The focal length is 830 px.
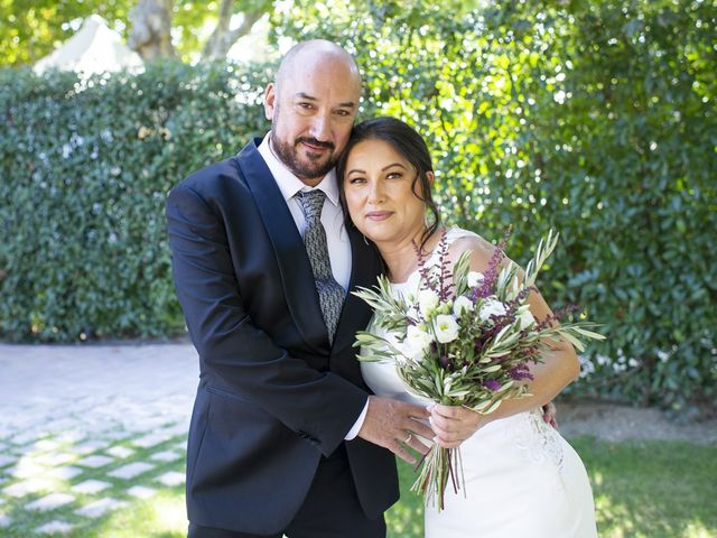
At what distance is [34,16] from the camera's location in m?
20.6

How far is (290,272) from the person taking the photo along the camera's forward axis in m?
2.55

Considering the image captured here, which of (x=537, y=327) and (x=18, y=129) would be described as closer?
(x=537, y=327)

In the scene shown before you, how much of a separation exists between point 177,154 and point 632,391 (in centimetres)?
524

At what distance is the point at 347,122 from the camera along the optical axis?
280cm

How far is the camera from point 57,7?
20.5 metres

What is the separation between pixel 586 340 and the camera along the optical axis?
6070 mm

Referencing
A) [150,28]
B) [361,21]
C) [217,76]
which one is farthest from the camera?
[150,28]

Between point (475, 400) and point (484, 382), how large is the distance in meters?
0.06

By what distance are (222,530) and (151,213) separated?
6.89 m

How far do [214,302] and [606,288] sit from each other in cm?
407

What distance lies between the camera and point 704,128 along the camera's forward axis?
554 cm

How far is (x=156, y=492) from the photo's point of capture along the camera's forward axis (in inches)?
203

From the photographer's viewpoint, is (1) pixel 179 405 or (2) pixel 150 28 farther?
(2) pixel 150 28

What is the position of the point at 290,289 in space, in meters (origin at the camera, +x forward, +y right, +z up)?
(2.54, -0.21, -0.06)

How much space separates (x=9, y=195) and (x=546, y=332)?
8.46 metres

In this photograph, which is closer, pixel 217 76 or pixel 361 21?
pixel 361 21

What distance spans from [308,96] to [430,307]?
932 mm

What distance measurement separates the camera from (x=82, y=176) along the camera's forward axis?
9195 millimetres

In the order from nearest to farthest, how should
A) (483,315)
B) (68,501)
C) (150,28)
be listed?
1. (483,315)
2. (68,501)
3. (150,28)

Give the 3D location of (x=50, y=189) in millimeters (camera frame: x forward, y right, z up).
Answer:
(9242, -3441, 884)

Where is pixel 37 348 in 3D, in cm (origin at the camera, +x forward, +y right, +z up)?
(947, -368, -91)

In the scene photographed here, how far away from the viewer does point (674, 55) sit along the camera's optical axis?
5594 millimetres
